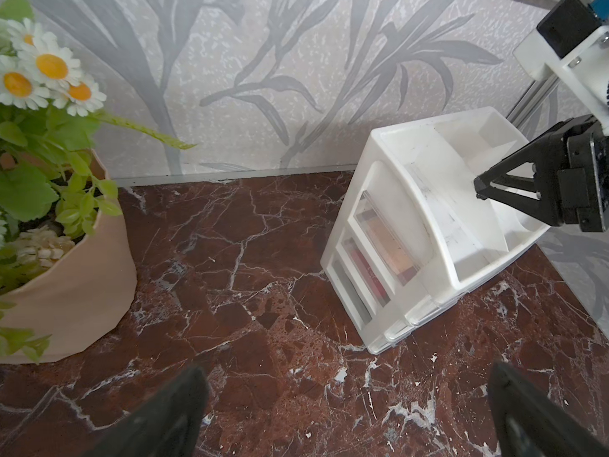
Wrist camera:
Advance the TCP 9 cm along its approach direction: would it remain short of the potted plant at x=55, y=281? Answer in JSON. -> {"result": true}
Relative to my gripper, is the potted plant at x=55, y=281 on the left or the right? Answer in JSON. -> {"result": "left"}
